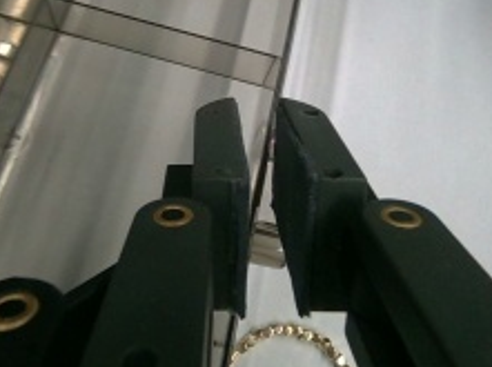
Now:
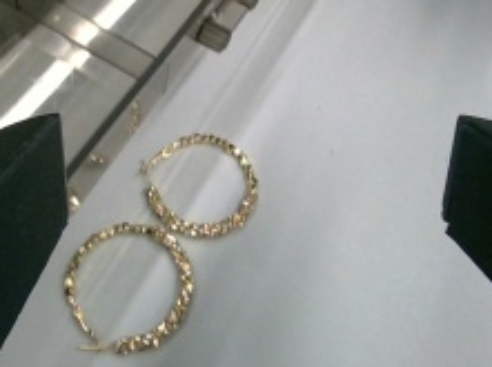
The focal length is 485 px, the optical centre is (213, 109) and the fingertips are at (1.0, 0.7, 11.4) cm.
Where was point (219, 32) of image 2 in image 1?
[273, 250]
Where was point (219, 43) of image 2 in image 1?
[282, 259]
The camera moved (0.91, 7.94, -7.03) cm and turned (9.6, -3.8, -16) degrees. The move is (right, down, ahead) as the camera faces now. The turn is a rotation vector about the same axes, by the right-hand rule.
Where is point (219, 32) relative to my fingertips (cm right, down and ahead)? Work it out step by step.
Match in image 1: (273, 250)
Lens distortion: small
Corrected for the turn = (273, 250) rotated by (-9.6, 3.8, 16) degrees = (254, 361)
Parallax in y = 361 - 32 = 329 px
Pixels from centre = 361 - 109 = 252 px
Depth = (focal length * move down - pixels from centre * move ahead) / parallax = (485 * 7.94 - 252 * (-7.03)) / 329 = (3850.9 - (-1771.56)) / 329 = 5622.46 / 329 = 17.1 cm
Right of the camera = (x - centre x) * depth / focal length = (219 - 213) * 17.1 / 485 = 0.2 cm
Down from the camera = (y - centre y) * depth / focal length = (32 - 109) * 17.1 / 485 = -2.7 cm
Offset = (right, down, depth) - fingertips = (0.2, -2.7, 17.1) - (1.0, 0.7, 11.4) = (-0.8, -3.4, 5.7) cm
Would the fingertips close on that exact spot? no
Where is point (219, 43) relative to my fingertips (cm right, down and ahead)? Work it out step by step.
Match in image 1: (282, 259)
Lens distortion: small
Corrected for the turn = (282, 259) rotated by (-9.6, 3.8, 16) degrees = (261, 374)
Parallax in y = 374 - 43 = 331 px
Pixels from centre = 374 - 109 = 265 px
Depth = (focal length * move down - pixels from centre * move ahead) / parallax = (485 * 7.94 - 265 * (-7.03)) / 331 = (3850.9 - (-1862.95)) / 331 = 5713.85 / 331 = 17.3 cm
Right of the camera = (x - centre x) * depth / focal length = (219 - 213) * 17.3 / 485 = 0.2 cm
Down from the camera = (y - centre y) * depth / focal length = (43 - 109) * 17.3 / 485 = -2.4 cm
Offset = (right, down, depth) - fingertips = (0.2, -2.4, 17.3) - (1.0, 0.7, 11.4) = (-0.8, -3.1, 5.9) cm
Would the fingertips close on that exact spot? no
